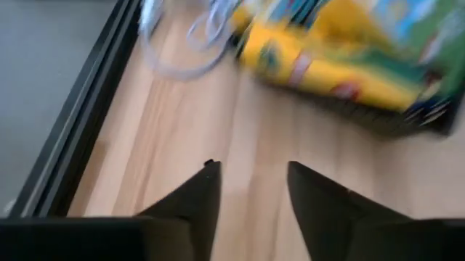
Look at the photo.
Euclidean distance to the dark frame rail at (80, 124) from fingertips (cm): 19.0
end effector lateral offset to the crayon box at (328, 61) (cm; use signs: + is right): 4.3
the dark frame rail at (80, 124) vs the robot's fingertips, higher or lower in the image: higher
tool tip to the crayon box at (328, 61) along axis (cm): 4.3
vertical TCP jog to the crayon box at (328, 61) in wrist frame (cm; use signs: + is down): -4.8
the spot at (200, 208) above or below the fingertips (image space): below
